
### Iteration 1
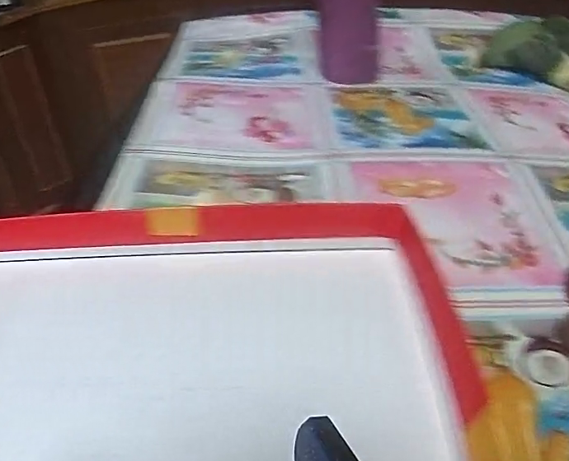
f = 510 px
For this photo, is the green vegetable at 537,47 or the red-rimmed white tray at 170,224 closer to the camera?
red-rimmed white tray

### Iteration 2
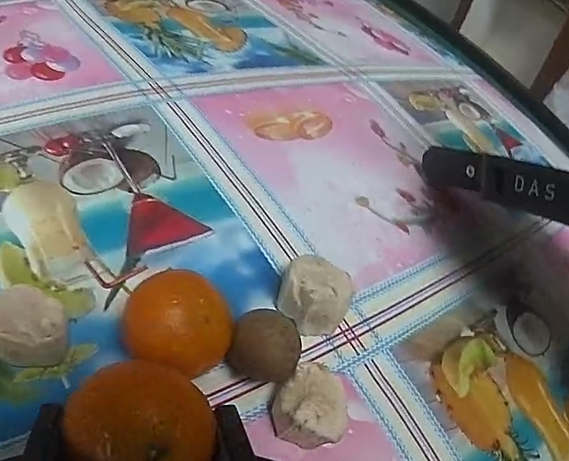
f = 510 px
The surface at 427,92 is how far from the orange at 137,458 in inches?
13.2

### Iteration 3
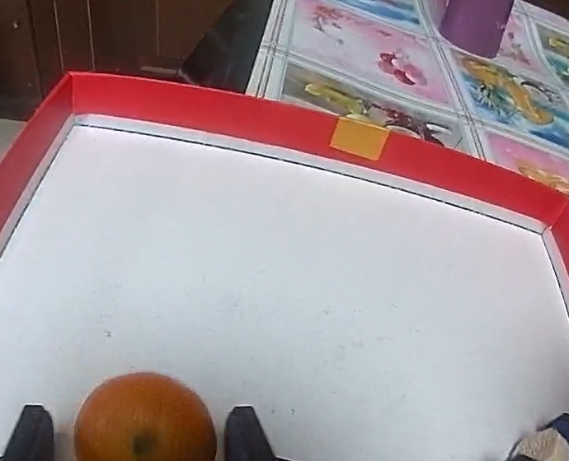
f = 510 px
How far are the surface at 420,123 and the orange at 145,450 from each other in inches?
11.0
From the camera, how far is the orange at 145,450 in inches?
3.6
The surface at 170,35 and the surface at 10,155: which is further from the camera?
surface at 170,35
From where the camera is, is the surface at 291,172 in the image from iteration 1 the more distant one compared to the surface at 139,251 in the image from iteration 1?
yes
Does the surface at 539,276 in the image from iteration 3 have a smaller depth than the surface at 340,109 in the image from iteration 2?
yes

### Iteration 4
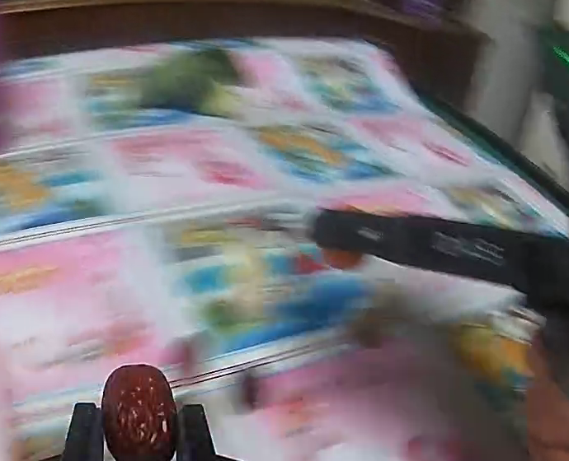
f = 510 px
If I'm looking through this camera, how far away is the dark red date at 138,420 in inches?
4.3
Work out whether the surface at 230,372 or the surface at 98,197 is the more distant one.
surface at 98,197
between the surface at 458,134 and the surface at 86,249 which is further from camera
surface at 458,134

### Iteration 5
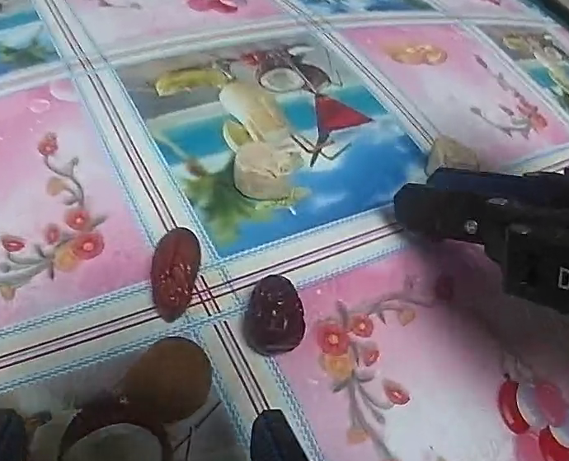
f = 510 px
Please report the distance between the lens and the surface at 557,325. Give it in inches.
7.9
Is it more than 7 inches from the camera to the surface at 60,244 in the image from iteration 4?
yes
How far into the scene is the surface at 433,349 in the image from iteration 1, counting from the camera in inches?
8.7
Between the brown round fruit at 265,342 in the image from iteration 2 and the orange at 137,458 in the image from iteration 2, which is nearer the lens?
orange
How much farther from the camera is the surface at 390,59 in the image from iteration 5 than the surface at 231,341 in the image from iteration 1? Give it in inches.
3.1
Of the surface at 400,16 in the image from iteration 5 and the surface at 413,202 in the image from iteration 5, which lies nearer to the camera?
surface at 413,202 in the image from iteration 5
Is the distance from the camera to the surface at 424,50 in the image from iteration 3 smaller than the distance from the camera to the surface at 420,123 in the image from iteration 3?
no
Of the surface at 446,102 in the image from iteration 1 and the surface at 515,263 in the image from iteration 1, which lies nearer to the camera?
surface at 515,263 in the image from iteration 1
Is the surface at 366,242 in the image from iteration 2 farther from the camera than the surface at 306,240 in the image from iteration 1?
no
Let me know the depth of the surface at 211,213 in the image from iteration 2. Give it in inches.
7.7
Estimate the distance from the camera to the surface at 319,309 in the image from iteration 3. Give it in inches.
7.1
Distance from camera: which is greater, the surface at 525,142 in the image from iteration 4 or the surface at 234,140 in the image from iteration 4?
surface at 525,142 in the image from iteration 4
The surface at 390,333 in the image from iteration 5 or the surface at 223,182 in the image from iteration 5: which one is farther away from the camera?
surface at 223,182 in the image from iteration 5
